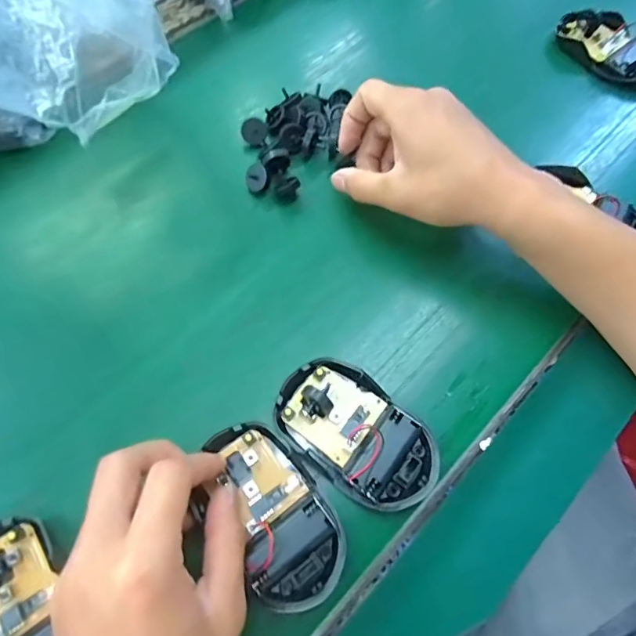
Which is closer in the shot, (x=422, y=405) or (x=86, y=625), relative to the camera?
(x=86, y=625)

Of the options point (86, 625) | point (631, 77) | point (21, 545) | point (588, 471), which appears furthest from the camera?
point (631, 77)

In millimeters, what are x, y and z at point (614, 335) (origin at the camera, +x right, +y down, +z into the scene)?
(175, 10, 267)

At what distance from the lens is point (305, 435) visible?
261 mm

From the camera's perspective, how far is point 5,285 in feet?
1.224

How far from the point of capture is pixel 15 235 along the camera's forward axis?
1.234 ft

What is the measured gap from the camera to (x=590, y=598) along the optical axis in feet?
1.249

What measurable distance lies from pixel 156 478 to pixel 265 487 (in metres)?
0.069

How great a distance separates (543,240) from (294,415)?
173mm

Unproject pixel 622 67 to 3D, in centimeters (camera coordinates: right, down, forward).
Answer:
(25.7, -21.1, 38.2)

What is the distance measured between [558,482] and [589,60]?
0.358 meters

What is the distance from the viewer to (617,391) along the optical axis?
0.914 ft

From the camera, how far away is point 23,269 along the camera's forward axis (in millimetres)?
382

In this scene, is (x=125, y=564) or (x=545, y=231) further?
(x=545, y=231)

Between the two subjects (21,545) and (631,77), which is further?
(631,77)

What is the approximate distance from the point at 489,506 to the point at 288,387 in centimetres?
13.3

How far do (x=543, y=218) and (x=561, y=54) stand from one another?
26.3cm

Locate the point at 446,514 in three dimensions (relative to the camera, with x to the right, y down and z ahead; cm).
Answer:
(7.3, 11.2, 25.7)

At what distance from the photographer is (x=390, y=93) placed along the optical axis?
0.280 m

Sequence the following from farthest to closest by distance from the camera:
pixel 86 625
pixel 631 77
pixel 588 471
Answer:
pixel 631 77, pixel 588 471, pixel 86 625

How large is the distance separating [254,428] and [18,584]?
138 millimetres

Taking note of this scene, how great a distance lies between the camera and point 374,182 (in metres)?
0.286

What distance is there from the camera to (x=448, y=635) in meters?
0.233
